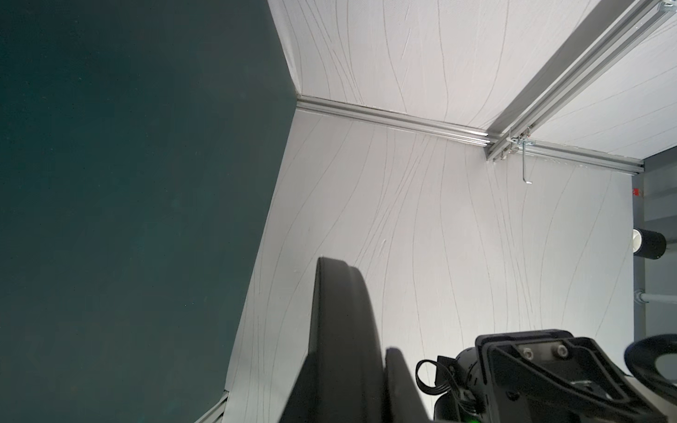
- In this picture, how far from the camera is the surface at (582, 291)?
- around 765 millimetres
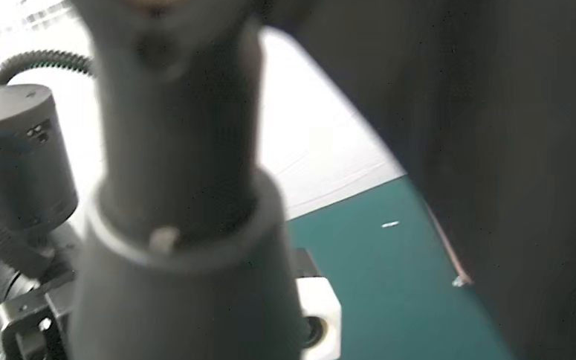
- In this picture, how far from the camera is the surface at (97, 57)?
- around 46 millimetres
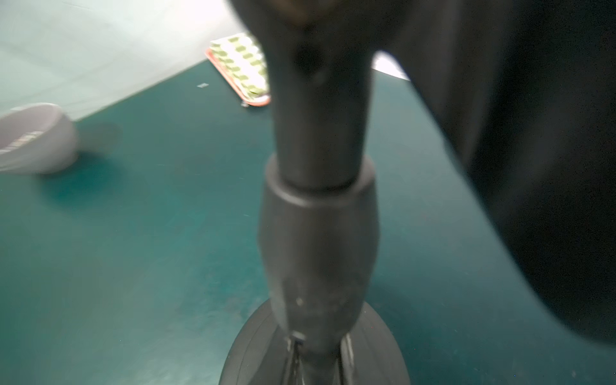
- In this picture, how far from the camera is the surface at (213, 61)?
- around 534 millimetres
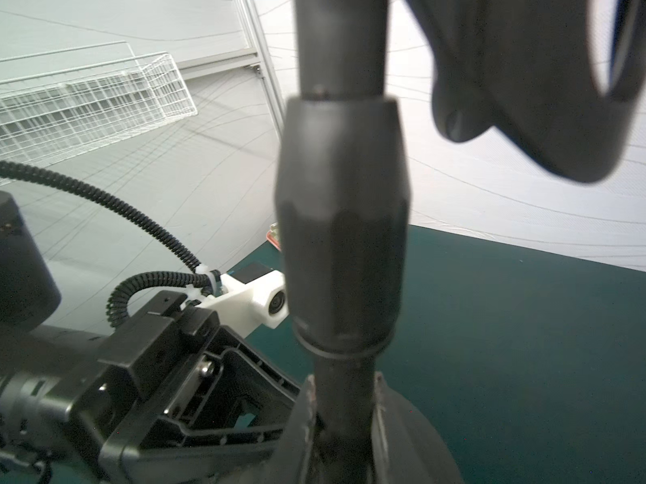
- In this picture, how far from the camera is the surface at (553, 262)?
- around 436 millimetres
